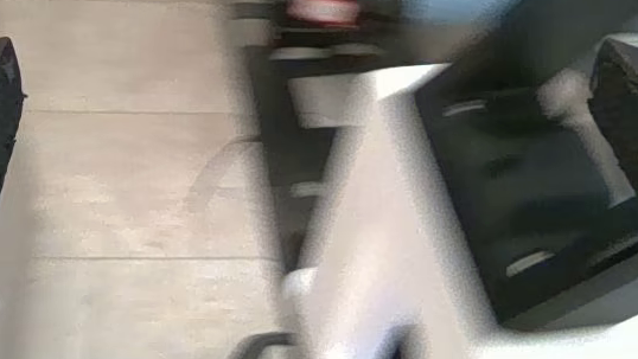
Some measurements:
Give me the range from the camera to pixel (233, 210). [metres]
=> approx. 1.54 metres
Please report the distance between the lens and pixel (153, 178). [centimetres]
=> approx. 154 centimetres
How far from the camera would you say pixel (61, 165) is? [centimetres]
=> approx. 150 centimetres
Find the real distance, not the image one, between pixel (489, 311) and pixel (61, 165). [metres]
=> approx. 1.38 metres
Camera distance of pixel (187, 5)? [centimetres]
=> approx. 184 centimetres
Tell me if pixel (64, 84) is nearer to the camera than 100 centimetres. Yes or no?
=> no
